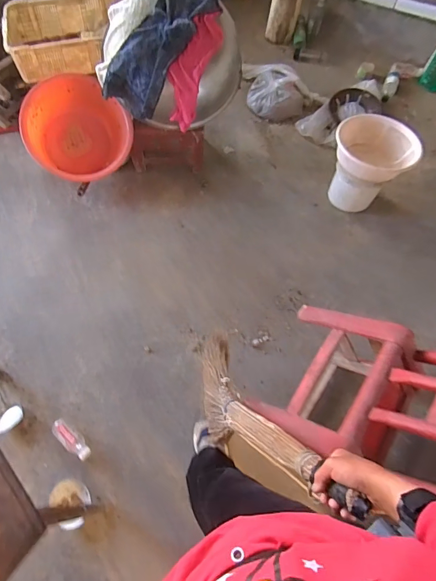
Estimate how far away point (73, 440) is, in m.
1.23
